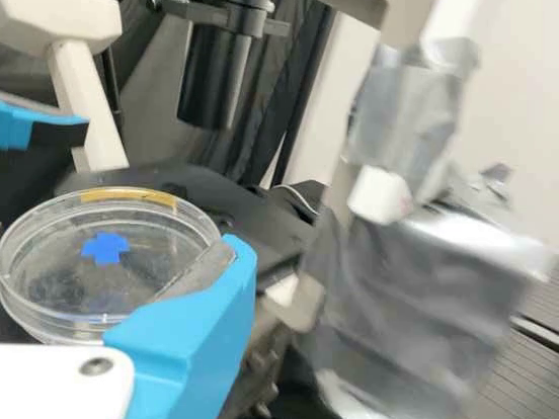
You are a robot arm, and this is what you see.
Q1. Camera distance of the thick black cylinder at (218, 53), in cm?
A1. 31.7

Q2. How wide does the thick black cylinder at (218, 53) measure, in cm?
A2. 4.2

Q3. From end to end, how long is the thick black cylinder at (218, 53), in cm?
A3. 6.9

